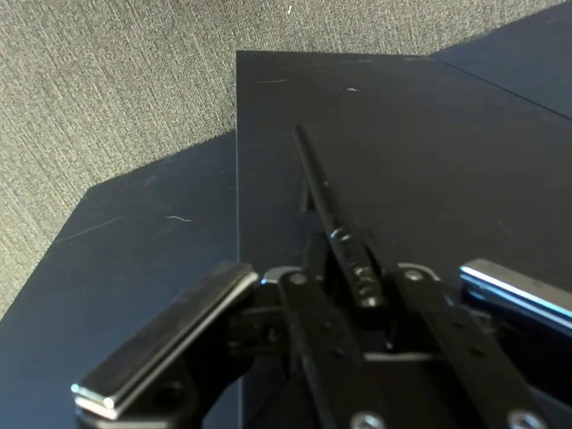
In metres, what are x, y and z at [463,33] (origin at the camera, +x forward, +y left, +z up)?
(0.892, -0.354, 0.363)

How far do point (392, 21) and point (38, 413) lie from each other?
85.1 cm

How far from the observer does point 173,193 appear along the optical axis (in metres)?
0.683

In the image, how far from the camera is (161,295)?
432 millimetres

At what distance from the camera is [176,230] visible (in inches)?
21.86

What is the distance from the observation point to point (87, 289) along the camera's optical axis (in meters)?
0.492

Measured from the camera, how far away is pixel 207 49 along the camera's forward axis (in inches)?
33.09

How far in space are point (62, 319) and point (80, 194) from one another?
577mm

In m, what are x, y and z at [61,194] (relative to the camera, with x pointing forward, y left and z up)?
(0.956, 0.503, 0.045)

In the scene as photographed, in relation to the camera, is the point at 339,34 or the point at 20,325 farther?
the point at 339,34

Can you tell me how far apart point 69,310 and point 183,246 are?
5.53 inches

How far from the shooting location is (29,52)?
80.2cm

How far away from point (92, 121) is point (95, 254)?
1.381ft

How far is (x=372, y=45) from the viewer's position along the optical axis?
883 millimetres

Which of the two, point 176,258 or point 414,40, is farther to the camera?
point 414,40

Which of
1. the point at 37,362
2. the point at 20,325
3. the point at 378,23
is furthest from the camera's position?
the point at 378,23

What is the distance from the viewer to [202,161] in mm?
782

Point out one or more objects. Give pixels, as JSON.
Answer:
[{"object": "handle", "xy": [324, 196]}]
